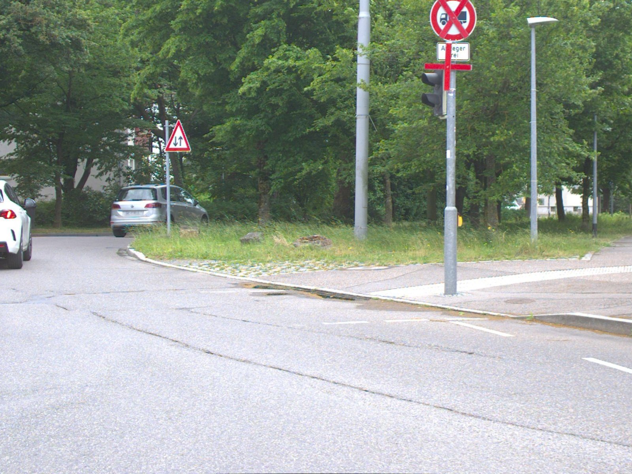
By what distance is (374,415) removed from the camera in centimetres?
863

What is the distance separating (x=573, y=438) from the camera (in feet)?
26.2

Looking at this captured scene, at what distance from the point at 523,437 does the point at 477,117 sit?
17177 millimetres

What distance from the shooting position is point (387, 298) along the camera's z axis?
17.2m

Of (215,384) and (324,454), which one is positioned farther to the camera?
(215,384)

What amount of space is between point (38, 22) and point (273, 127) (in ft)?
44.0

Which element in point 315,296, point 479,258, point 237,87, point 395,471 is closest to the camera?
point 395,471

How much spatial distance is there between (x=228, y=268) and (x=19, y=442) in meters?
14.8

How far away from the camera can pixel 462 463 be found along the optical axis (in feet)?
23.4

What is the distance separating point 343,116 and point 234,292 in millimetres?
11635

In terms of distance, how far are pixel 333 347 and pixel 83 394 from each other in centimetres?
333

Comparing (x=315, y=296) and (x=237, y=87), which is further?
(x=237, y=87)

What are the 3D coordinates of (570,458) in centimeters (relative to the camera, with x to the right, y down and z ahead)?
(137, 119, 730)

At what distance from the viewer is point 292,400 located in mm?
9229

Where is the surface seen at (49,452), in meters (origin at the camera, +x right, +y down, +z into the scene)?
(-1.47, 1.18, 7.47)

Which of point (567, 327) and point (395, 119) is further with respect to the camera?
point (395, 119)

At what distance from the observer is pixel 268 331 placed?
44.2 feet

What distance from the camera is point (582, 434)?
8.09m

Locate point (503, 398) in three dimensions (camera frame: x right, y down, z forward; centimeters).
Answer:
(131, 112, 947)

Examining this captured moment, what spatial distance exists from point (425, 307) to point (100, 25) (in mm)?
29923

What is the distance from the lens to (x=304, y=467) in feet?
23.0

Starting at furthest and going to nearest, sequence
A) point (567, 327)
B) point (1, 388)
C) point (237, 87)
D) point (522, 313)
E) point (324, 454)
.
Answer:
point (237, 87) > point (522, 313) > point (567, 327) > point (1, 388) > point (324, 454)

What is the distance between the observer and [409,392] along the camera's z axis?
383 inches
